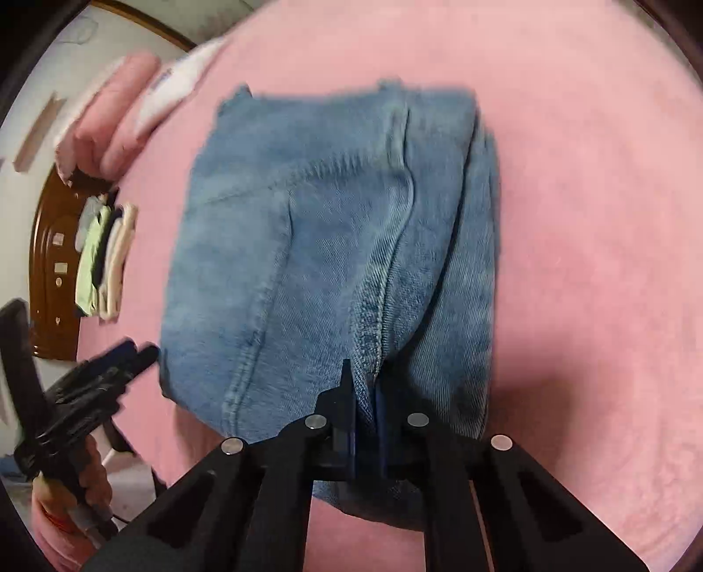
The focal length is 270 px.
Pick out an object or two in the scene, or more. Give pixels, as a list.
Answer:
- pink bed (593, 263)
- folded jeans (334, 245)

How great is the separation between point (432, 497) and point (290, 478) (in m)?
0.036

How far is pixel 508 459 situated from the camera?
0.191 ft

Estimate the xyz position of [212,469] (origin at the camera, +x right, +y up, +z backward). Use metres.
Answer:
(-0.040, -0.049, -0.057)

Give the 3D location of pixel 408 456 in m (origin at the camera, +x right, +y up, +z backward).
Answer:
(0.016, -0.047, -0.068)

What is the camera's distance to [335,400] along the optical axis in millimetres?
94

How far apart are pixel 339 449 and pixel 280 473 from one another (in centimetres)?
2.0

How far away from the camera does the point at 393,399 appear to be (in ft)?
0.304

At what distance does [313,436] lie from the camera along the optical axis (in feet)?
0.243

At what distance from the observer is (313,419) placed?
0.081 metres

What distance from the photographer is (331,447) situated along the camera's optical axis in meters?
0.074

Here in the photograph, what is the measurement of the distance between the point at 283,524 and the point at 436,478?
39 millimetres

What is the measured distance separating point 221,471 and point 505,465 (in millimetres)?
79

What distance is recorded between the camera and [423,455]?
0.222 feet

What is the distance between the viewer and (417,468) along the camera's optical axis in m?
0.066
